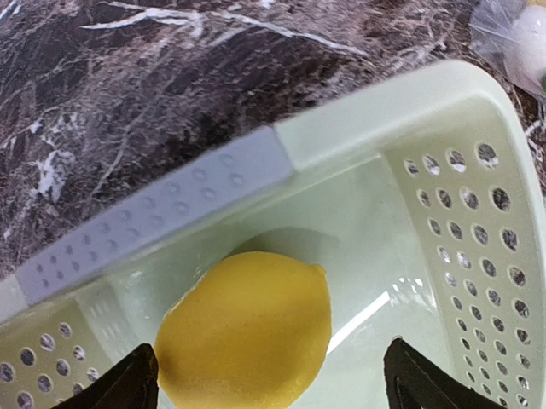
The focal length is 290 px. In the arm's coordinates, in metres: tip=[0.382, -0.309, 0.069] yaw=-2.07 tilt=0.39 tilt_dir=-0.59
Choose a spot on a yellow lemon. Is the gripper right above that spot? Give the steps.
Yellow lemon: pixel (241, 344)
Spot straight below the gripper: (272, 360)
Offset right in the image ≈ -0.010 m
Offset up in the image ≈ 0.009 m
Image right, in the arm's axes = (cos(yaw), sin(yaw)) = (cos(-2.07), sin(-2.07)) = (-0.479, -0.878)
Image up, in the arm's axes = (-sin(yaw), cos(yaw)) = (0.878, -0.479)
Move = offset right * image right + offset up * image up = -0.010 * (-0.479, -0.878) + 0.009 * (0.878, -0.479) = (0.013, 0.004) m
New position = tip + move = (0.382, -0.309) + (0.013, 0.004) = (0.395, -0.305) m
Length of the move = sqrt(0.013^2 + 0.004^2) = 0.014 m
Lined up (within 0.02 m)? 0.014 < 0.02, so yes
